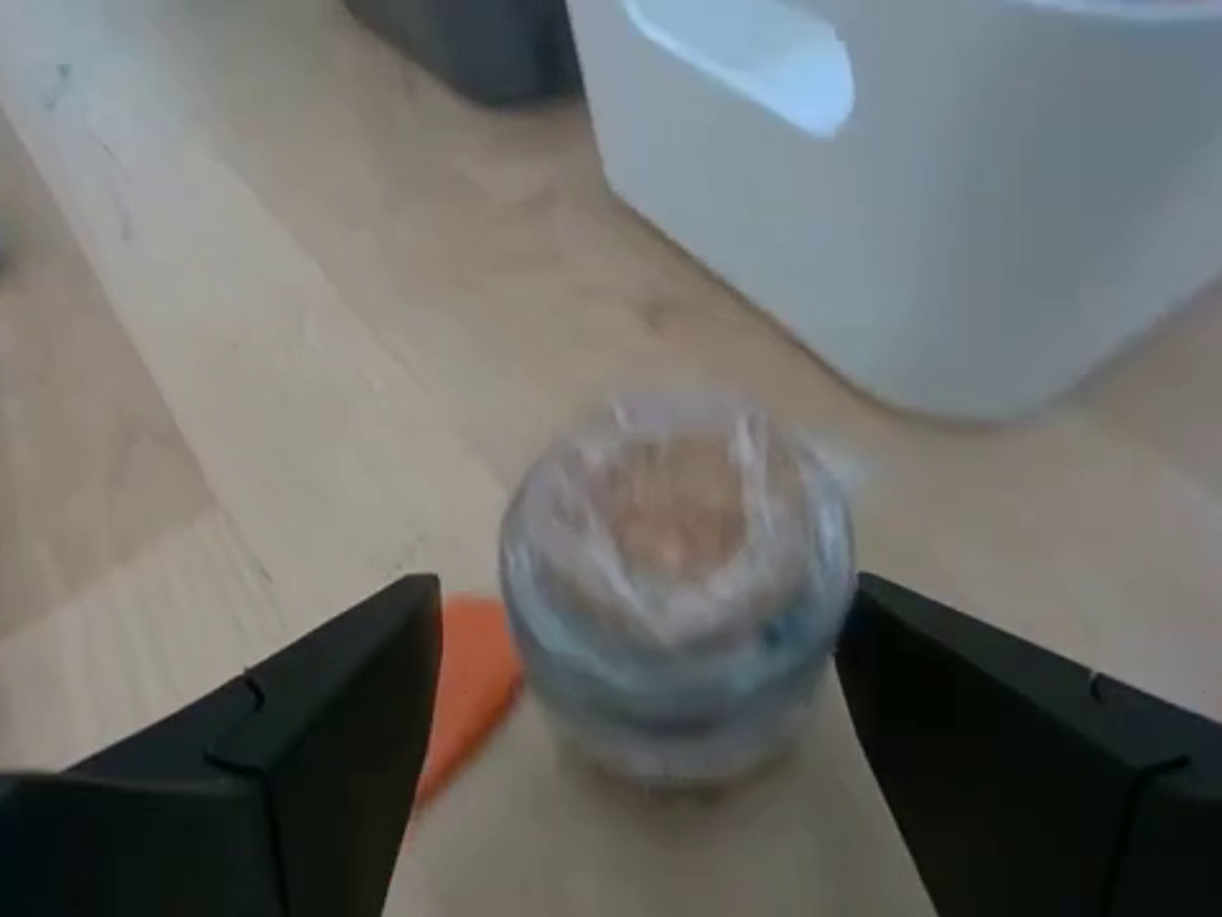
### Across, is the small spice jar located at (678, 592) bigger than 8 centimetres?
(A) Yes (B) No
(B)

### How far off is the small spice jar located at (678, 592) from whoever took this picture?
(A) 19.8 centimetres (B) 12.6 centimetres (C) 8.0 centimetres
(C)

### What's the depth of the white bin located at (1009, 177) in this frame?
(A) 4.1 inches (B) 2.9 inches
(A)

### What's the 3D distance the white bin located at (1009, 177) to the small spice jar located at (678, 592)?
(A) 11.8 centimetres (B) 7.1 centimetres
(B)

